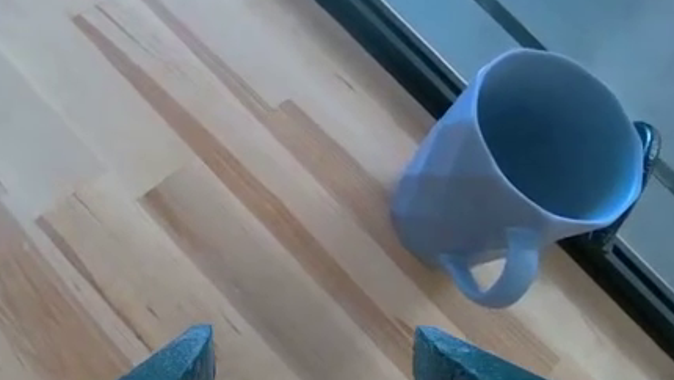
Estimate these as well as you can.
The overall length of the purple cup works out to 4.5 inches.
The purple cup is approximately 3.1 inches in width.
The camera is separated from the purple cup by 10.7 inches.
